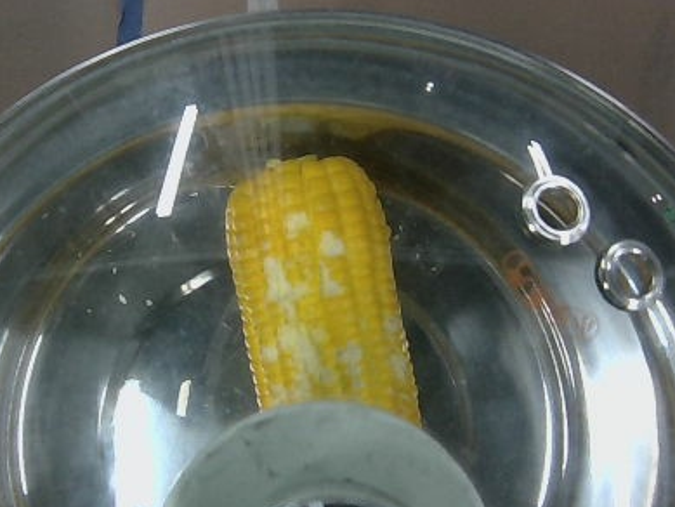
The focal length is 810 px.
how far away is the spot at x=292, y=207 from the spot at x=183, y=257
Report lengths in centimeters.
From the spot at x=183, y=257 to the spot at x=292, y=207 it is 6.1 cm.
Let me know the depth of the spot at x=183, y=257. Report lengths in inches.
Along the camera's viewing axis, the spot at x=183, y=257 is 11.0 in out.
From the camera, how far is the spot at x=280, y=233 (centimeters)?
In camera coordinates, the spot at x=280, y=233 has a depth of 23.6 cm.
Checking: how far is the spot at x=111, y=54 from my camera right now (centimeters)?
The z-distance from the camera to the spot at x=111, y=54 is 19.2 cm.
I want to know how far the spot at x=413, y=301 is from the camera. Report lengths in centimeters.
The spot at x=413, y=301 appears at a camera distance of 29.2 cm.
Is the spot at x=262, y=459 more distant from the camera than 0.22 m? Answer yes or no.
No
